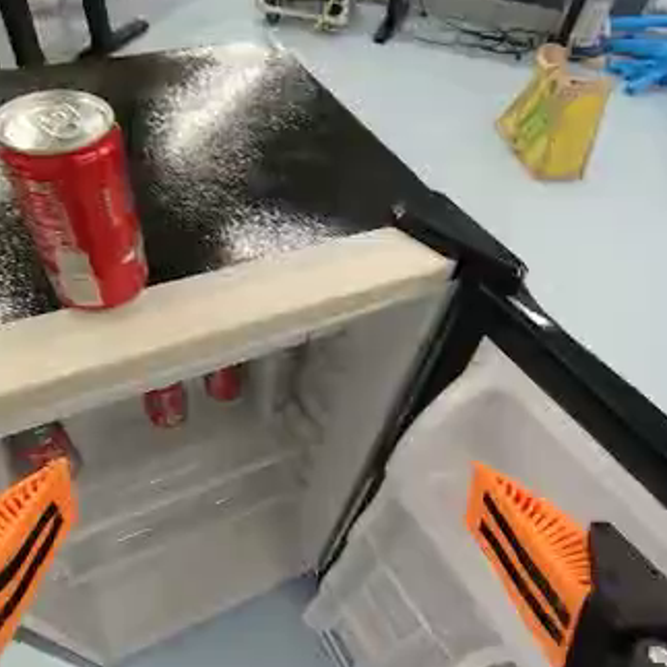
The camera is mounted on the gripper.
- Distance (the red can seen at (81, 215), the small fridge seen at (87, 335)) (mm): 69
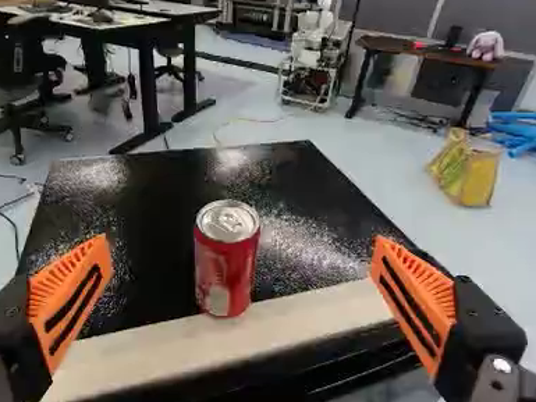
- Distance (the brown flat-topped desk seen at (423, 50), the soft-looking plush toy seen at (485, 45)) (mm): 407
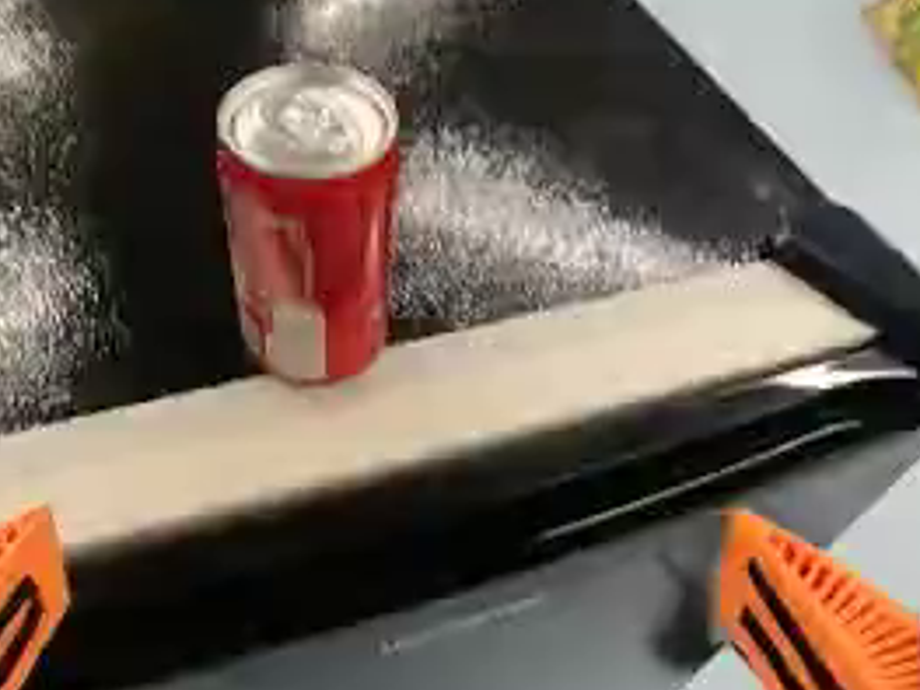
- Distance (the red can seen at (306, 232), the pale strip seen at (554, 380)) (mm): 121
